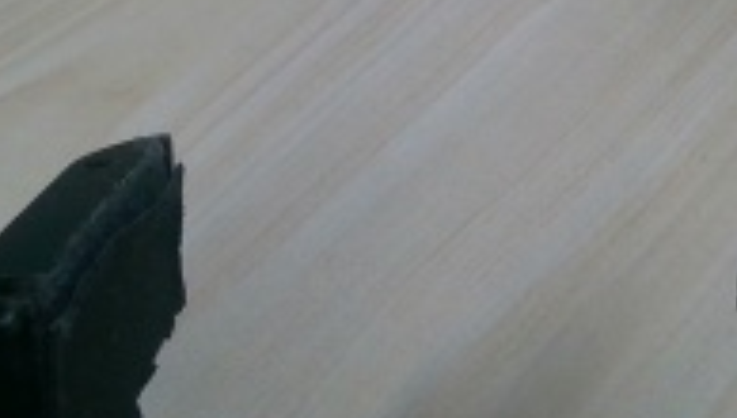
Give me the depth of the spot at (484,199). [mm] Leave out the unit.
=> 175
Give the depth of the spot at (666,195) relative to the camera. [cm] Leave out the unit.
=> 17.5
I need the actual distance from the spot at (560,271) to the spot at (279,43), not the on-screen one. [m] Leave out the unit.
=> 0.084
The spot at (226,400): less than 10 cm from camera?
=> no
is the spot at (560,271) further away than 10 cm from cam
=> yes
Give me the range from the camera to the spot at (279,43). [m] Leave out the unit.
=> 0.195
